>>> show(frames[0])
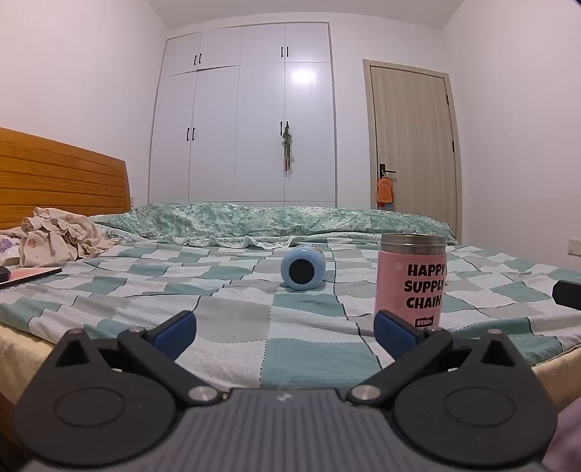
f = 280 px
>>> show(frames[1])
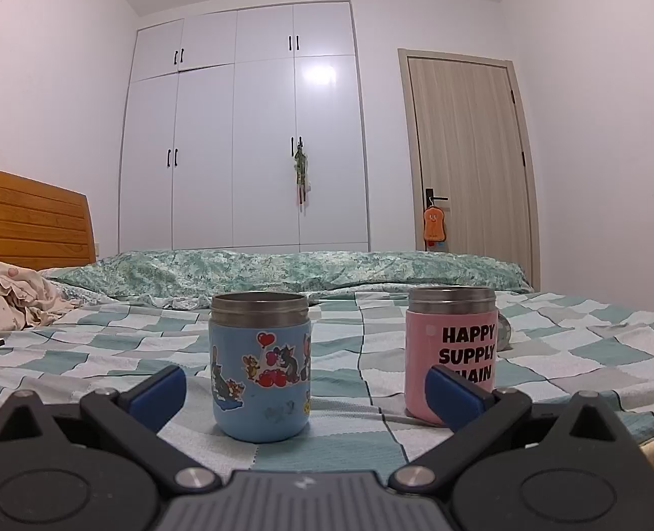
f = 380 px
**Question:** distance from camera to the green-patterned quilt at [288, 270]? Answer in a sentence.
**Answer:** The depth is 4.1 feet.

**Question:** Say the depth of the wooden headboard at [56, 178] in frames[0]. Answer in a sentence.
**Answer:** That's 3.7 feet.

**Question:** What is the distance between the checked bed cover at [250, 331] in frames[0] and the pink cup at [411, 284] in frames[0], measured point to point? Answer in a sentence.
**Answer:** I'd say 0.6 feet.

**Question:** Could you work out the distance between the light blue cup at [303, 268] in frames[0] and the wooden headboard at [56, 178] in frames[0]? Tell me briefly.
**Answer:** Just about 5.0 feet.

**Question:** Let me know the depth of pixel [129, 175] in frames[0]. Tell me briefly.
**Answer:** Approximately 6.9 feet.

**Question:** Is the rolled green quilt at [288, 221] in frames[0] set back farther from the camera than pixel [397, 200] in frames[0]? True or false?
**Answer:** False

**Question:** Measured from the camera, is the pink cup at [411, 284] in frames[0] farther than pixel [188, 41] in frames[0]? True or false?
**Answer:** False

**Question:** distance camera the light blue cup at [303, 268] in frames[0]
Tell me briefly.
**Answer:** Roughly 1.6 feet.

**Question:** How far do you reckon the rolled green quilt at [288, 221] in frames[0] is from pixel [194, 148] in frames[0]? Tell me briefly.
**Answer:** Best guess: 5.4 feet.

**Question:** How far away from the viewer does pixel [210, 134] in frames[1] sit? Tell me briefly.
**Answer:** Estimated at 7.9 feet.

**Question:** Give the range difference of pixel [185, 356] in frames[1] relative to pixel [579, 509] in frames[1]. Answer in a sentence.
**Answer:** Pixel [185, 356] in frames[1] sits 1.6 feet further back.

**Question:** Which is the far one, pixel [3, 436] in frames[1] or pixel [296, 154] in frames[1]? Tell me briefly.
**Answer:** Farther: pixel [296, 154] in frames[1]

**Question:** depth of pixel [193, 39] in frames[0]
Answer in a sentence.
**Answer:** The camera is 7.6 feet from pixel [193, 39] in frames[0].

